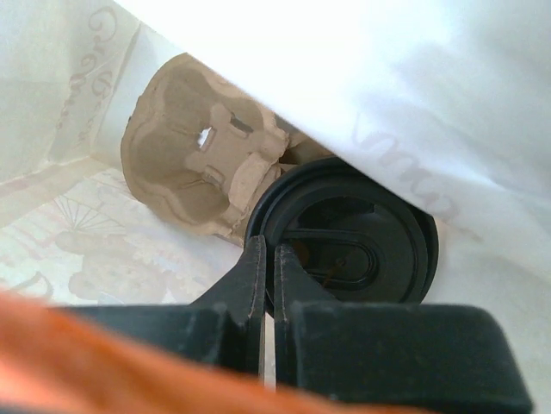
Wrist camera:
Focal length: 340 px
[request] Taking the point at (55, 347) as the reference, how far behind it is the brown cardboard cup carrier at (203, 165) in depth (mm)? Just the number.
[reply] 225
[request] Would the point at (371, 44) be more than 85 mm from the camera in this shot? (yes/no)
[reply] yes
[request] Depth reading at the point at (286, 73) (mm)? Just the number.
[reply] 124
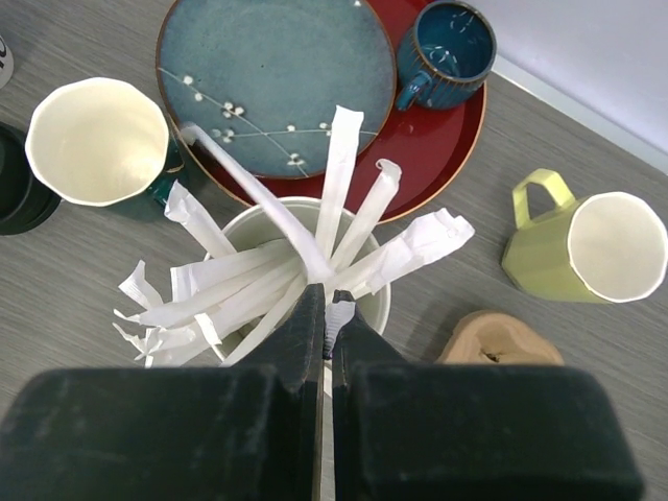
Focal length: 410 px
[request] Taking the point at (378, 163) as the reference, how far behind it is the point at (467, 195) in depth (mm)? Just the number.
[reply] 220
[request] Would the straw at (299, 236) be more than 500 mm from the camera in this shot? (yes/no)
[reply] no
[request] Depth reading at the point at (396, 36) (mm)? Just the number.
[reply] 397
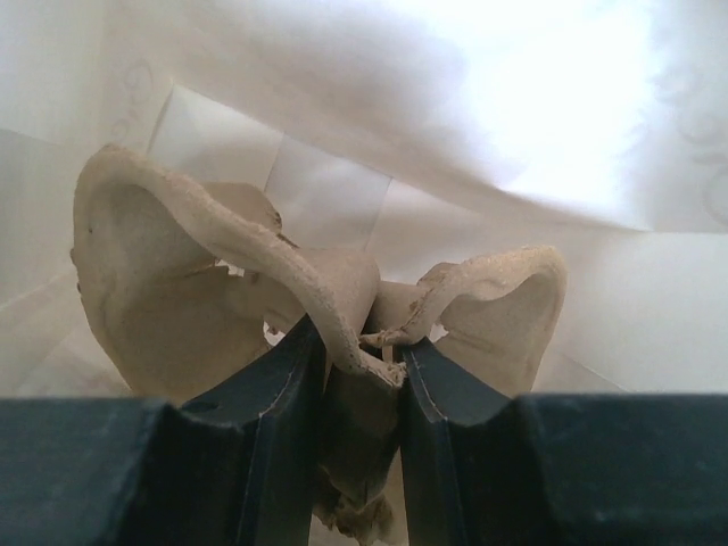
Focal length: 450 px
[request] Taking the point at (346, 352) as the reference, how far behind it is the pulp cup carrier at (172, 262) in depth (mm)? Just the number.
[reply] 31
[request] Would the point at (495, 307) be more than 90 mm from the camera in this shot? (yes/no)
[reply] yes
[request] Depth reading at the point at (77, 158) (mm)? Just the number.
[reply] 243
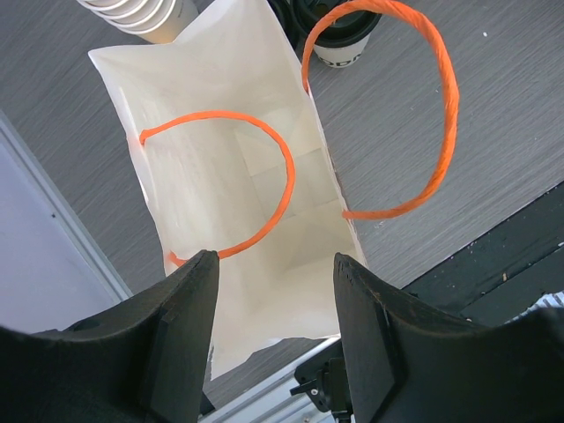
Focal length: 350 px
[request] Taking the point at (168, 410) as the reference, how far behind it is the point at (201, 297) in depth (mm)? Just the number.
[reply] 33
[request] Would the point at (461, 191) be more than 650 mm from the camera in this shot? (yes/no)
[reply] no
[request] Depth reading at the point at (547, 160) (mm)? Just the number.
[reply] 398
